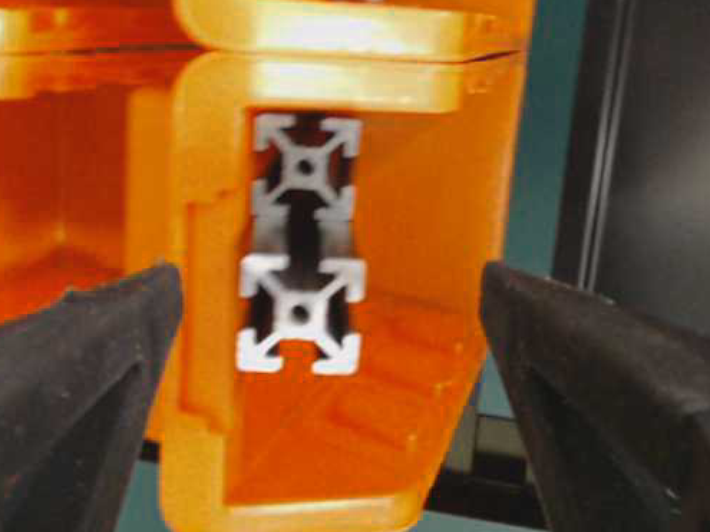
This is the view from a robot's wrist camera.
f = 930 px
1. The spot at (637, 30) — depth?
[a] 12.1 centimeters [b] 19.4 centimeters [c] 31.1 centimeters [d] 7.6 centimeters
c
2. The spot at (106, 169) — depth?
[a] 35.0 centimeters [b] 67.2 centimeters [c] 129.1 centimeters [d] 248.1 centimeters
a
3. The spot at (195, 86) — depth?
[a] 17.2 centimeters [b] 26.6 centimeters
a
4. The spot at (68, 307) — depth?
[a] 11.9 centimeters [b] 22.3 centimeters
a
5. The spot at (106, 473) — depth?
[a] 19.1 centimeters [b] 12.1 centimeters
b
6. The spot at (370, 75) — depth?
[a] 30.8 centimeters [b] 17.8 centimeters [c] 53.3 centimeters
b
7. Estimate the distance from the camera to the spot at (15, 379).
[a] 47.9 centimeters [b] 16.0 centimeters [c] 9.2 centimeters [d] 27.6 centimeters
c
